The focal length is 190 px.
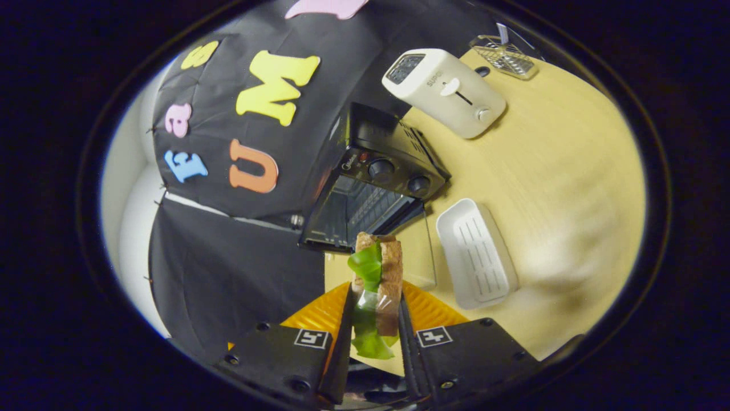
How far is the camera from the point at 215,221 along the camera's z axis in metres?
0.875

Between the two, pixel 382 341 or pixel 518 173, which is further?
pixel 518 173

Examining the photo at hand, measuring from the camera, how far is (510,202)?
201mm

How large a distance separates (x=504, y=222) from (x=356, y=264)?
0.219 meters

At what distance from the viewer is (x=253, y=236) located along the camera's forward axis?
1.015 metres

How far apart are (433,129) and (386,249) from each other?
16.32 inches

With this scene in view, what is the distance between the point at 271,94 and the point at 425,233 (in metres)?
0.719

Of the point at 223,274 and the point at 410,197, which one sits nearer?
the point at 410,197

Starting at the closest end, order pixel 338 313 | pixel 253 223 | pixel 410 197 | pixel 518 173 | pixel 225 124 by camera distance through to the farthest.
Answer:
1. pixel 338 313
2. pixel 518 173
3. pixel 410 197
4. pixel 225 124
5. pixel 253 223

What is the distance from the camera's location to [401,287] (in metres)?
0.110

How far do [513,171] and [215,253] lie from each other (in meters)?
1.693

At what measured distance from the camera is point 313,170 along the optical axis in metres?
0.794

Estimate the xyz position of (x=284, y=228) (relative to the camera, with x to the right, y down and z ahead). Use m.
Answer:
(-0.501, 0.131, 1.027)

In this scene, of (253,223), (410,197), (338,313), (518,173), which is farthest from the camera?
(253,223)

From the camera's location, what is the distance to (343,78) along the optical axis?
1.468ft

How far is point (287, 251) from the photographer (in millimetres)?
1155

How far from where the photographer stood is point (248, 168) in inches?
29.02

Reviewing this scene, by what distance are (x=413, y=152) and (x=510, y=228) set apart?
0.200 m

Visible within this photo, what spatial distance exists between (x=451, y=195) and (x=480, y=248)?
12.9cm

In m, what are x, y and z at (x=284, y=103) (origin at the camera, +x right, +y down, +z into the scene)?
(-0.301, -0.446, 0.513)

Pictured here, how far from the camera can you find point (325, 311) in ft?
0.301

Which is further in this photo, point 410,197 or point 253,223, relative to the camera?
point 253,223

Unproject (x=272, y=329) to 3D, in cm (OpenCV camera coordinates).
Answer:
(-4.5, 6.5, 6.1)
